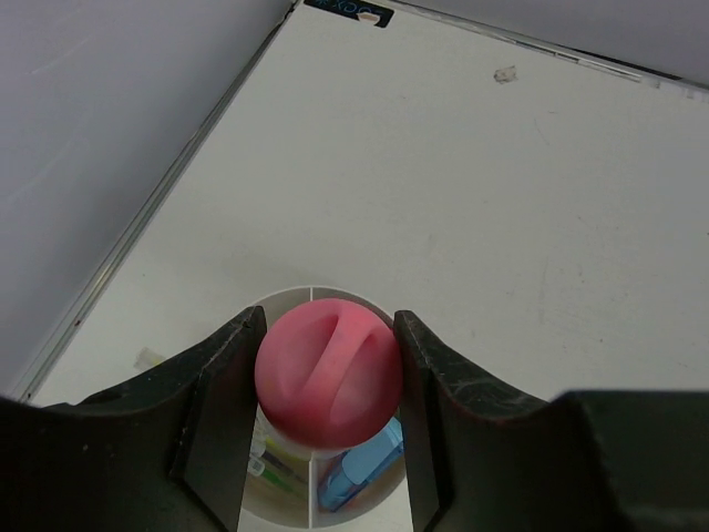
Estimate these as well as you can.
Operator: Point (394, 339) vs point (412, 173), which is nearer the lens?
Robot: point (394, 339)
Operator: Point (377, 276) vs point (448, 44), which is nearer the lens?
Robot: point (377, 276)
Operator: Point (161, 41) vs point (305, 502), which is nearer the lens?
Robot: point (305, 502)
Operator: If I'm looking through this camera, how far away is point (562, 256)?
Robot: approx. 16.1 inches
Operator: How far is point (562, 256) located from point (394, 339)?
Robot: approx. 13.3 inches
